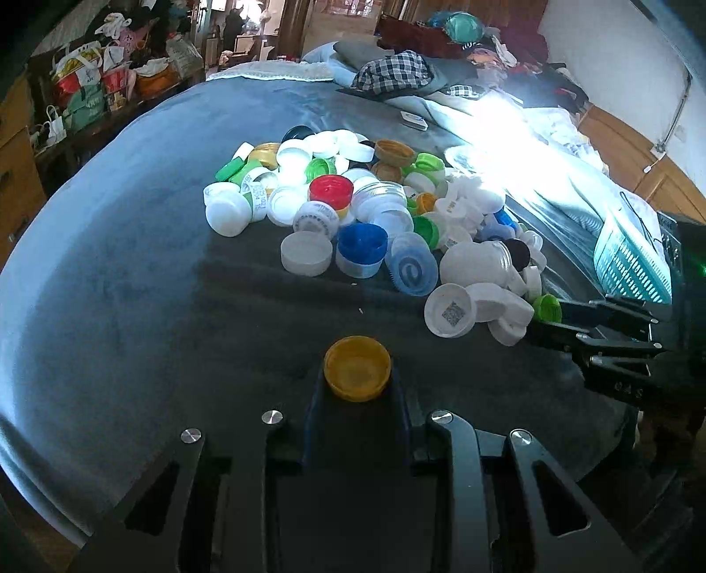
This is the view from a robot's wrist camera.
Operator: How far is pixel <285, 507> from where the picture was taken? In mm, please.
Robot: The camera is 83 mm from pixel <285, 507>.
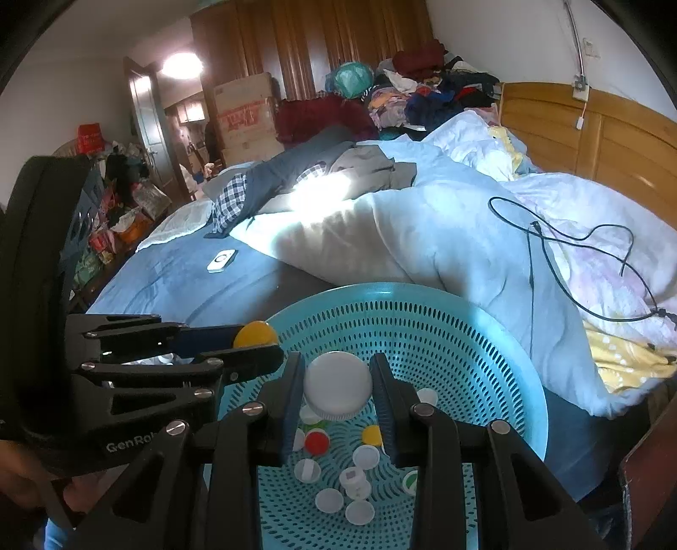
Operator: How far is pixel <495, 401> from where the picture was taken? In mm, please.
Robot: The camera is 236 mm from pixel <495, 401>.
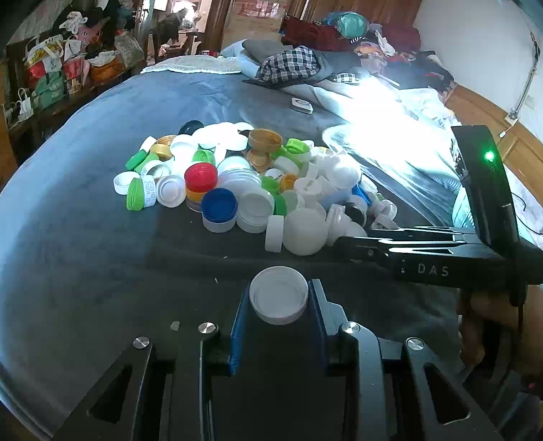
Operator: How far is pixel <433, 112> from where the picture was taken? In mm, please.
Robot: The camera is 943 mm from pixel <433, 112>.
